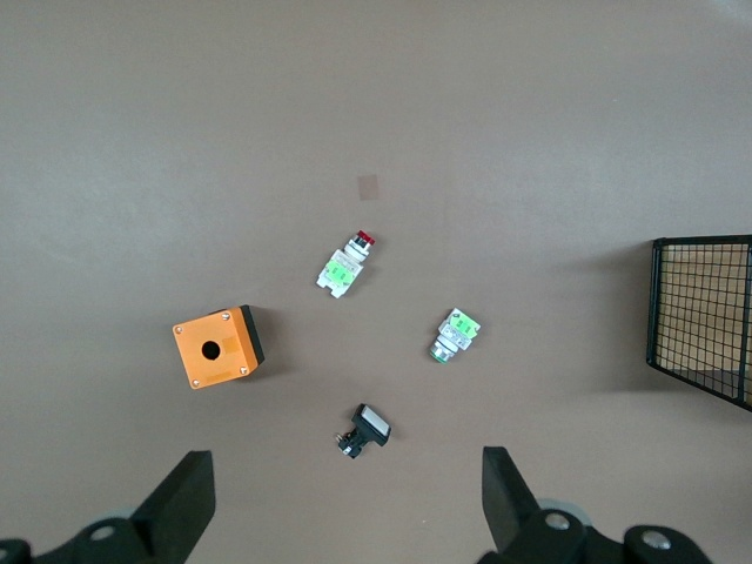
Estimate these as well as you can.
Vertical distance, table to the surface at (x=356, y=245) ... 2.2 cm
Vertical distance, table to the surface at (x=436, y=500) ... 0.0 cm
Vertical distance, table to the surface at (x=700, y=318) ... 3.8 cm
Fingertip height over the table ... 40.3 cm
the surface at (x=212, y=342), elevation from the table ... 6.5 cm
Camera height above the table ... 56.0 cm
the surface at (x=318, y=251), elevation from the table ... 0.0 cm
